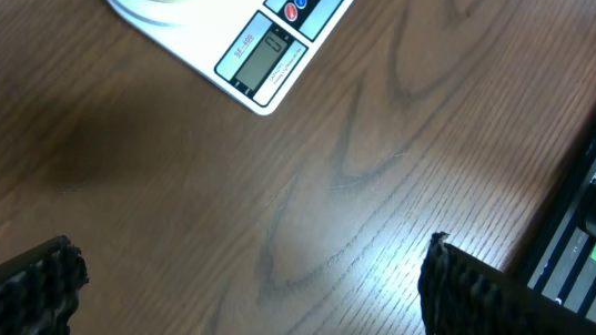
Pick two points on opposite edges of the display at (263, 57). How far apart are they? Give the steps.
Real size ≈ 5.2 cm
Edge pixels: (244, 84), (279, 37)
Size in pixels = √((279 - 244)² + (84 - 37)²) = 59 px
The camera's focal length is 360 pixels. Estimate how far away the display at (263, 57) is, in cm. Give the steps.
Distance from the camera = focal length · real size / size in pixels = 360 · 5.2 / 59 = 31.7 cm
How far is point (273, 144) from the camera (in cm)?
31.8
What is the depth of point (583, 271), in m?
0.293
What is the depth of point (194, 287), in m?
0.302
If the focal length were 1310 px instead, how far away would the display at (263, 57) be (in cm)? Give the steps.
Distance from the camera = focal length · real size / size in pixels = 1310 · 5.2 / 59 = 115.5 cm
